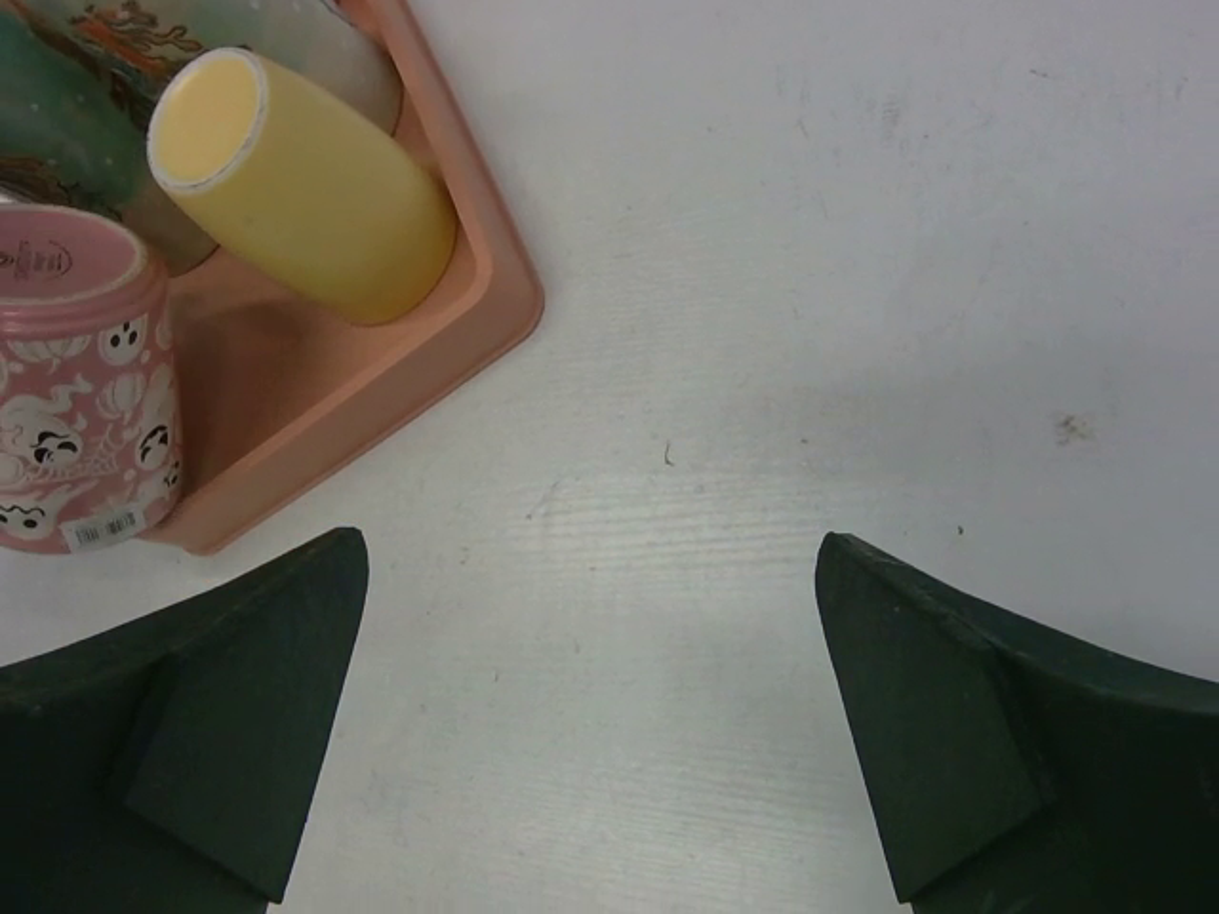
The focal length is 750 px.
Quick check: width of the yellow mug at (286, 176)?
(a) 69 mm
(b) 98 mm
a
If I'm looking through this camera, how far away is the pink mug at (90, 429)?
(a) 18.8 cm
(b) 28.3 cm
b
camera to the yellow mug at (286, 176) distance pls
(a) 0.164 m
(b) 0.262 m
b
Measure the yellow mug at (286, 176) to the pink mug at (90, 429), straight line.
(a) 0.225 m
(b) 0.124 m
b
